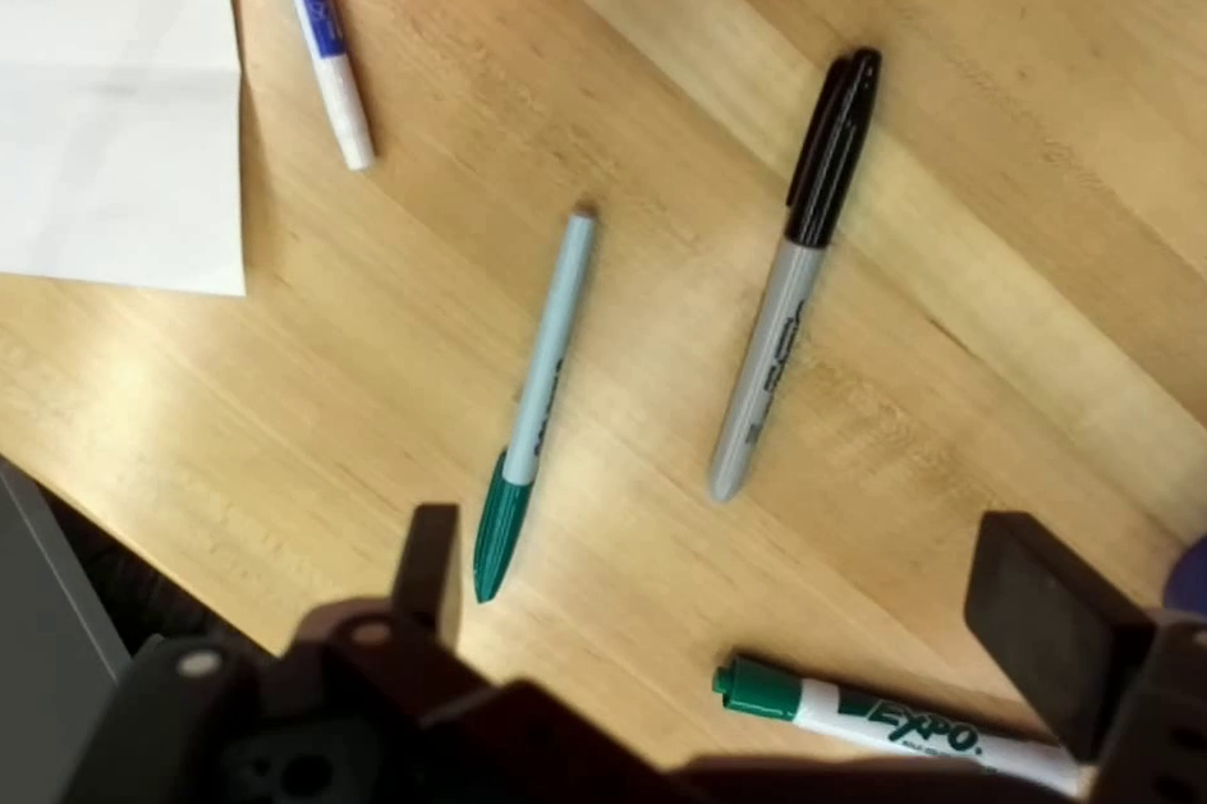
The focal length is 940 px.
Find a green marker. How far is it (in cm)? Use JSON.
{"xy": [515, 465], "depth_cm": 30.0}
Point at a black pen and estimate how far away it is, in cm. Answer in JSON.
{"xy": [839, 123], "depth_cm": 23.9}
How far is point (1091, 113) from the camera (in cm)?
23.9
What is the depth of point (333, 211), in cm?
28.4
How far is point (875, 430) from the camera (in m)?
0.29
